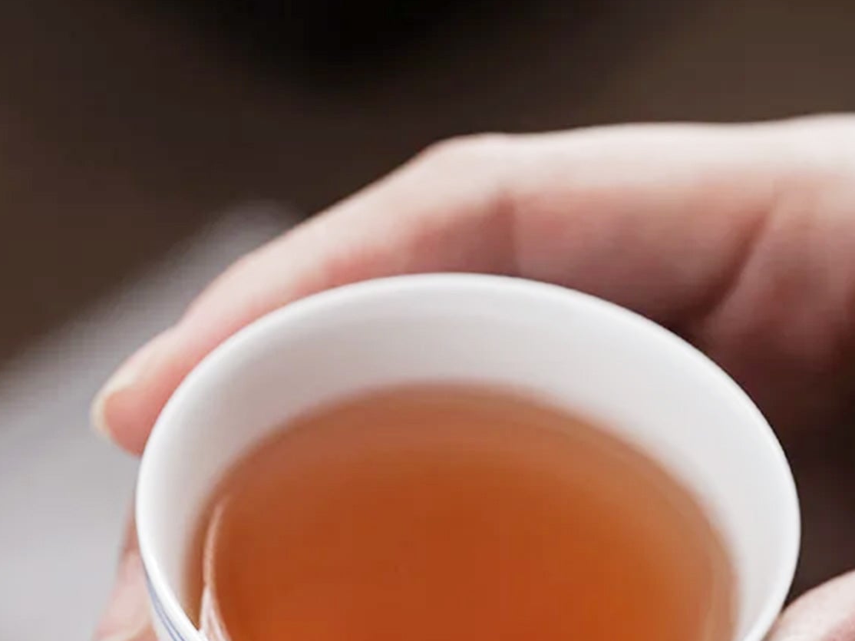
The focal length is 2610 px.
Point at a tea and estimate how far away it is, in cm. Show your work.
Location: (460, 569)
Opposite edges: (196, 547), (730, 596)
Span in pixels = √((730 − 196)² + (596 − 547)²) = 536 px
Physical span ≈ 6.2 cm
Distance = focal length × physical span / span in pixels = 2610 × 6.2 / 536 = 30.2 cm
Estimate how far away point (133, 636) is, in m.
0.310
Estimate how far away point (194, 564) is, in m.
0.292
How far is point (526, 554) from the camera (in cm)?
30.5
